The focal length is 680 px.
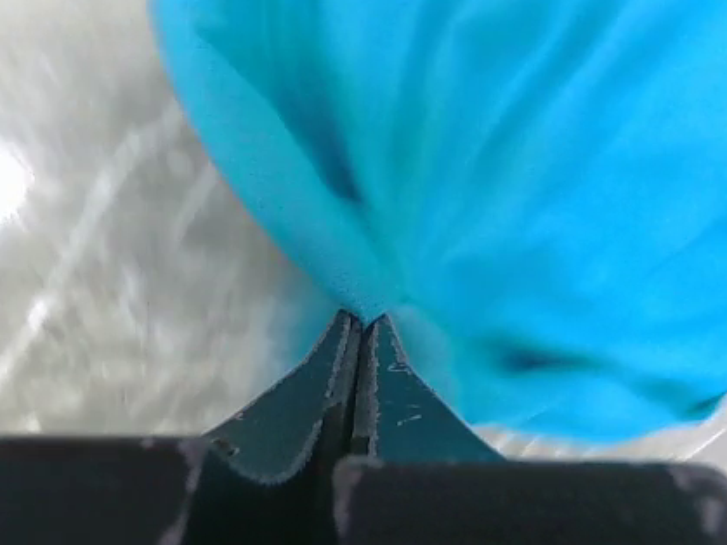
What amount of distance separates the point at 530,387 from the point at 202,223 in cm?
16.1

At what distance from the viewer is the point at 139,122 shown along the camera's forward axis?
0.242 meters

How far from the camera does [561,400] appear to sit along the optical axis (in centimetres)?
31.4

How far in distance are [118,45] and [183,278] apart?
0.291 ft

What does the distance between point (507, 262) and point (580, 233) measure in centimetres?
3.5

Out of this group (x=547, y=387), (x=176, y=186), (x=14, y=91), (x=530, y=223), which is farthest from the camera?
(x=547, y=387)

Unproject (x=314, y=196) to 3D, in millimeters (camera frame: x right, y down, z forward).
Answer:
(-18, -28, 251)

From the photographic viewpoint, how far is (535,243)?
0.284m

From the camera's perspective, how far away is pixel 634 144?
281mm

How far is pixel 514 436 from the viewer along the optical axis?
345mm

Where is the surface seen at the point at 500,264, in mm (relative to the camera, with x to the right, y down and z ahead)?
(58, -3, 284)

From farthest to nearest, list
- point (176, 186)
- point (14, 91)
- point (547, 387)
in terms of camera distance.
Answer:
point (547, 387) > point (176, 186) > point (14, 91)

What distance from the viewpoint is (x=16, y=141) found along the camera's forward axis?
0.232 m

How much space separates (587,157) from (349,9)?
0.381ft

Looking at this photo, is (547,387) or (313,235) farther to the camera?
(547,387)

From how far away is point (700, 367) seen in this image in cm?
33.7

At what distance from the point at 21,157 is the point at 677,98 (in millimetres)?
256

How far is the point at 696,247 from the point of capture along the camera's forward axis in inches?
12.12

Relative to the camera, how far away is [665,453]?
40.0 cm

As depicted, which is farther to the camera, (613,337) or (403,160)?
(613,337)

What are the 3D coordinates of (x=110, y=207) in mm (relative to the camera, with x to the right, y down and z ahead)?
(-92, -24, 249)

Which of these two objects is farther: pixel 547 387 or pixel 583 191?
pixel 547 387

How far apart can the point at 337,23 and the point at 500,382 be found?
16.7 cm
